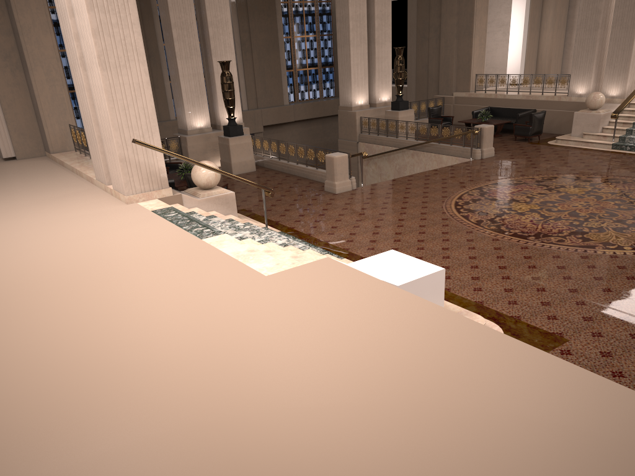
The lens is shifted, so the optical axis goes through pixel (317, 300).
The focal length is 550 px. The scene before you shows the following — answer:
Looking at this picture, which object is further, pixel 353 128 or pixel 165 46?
pixel 353 128

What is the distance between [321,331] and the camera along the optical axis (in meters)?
4.31

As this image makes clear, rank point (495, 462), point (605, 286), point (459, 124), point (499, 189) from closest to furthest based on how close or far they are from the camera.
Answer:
point (495, 462) < point (605, 286) < point (499, 189) < point (459, 124)

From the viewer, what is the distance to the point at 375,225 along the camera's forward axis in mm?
9868

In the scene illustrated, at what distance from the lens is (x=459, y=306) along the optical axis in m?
6.71

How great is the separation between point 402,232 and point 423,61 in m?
14.6

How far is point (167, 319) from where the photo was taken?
4678 millimetres

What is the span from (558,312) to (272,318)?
3691 millimetres

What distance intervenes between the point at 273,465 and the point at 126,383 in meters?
1.40

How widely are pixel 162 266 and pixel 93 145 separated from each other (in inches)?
176

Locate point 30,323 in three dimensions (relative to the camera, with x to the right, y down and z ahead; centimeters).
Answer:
(-252, 20, 478)

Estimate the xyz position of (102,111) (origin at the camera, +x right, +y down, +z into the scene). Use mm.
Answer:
(-3178, -2803, 8081)

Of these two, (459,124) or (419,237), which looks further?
(459,124)

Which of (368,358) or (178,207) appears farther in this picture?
(178,207)

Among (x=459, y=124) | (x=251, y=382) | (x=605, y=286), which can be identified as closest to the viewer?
(x=251, y=382)

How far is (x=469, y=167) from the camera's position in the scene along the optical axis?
44.8 ft

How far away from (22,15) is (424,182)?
9390 millimetres

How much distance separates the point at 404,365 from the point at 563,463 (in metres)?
1.23

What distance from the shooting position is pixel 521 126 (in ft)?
53.1

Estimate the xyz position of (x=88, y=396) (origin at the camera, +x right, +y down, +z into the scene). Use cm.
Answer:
(-155, 65, 368)

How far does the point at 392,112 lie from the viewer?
17.4 m

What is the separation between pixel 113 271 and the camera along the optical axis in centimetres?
582

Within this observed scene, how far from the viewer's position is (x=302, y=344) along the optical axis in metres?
4.14
